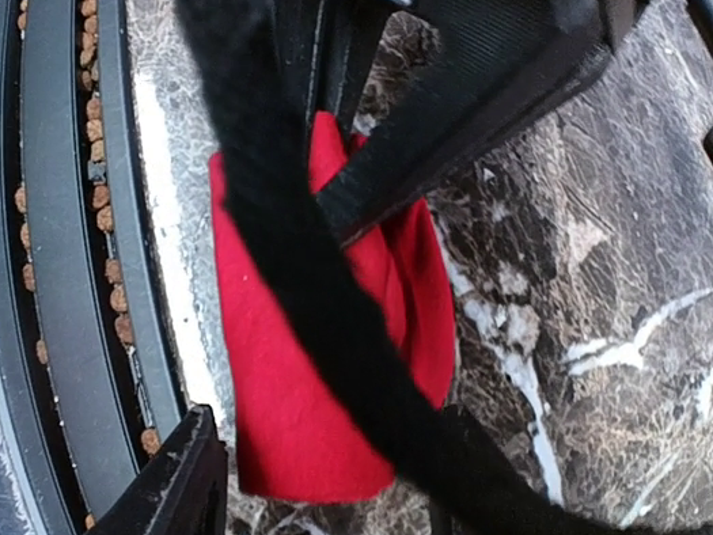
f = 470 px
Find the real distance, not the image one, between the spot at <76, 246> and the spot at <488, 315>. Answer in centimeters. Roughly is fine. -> Around 12 centimetres
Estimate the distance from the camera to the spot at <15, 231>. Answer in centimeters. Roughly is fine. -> Around 12 centimetres
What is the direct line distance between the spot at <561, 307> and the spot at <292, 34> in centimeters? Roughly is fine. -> Around 10 centimetres
